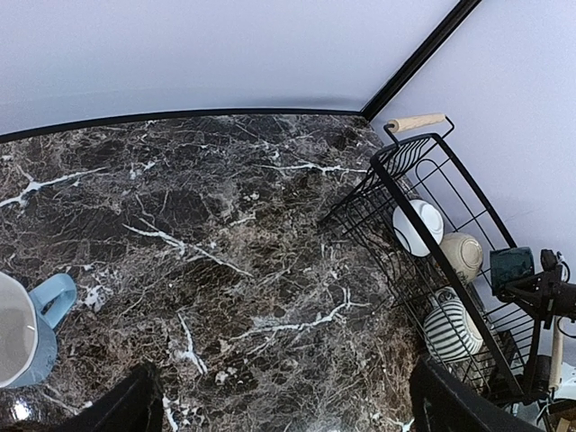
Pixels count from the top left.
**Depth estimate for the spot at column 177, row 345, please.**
29.5 centimetres.

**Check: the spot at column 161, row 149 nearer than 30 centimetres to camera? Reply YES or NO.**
NO.

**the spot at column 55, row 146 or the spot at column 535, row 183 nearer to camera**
The spot at column 55, row 146.

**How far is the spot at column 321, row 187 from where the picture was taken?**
53.4 centimetres.

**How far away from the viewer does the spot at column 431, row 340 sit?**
41.1 centimetres.

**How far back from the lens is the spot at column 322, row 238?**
47.3 centimetres.

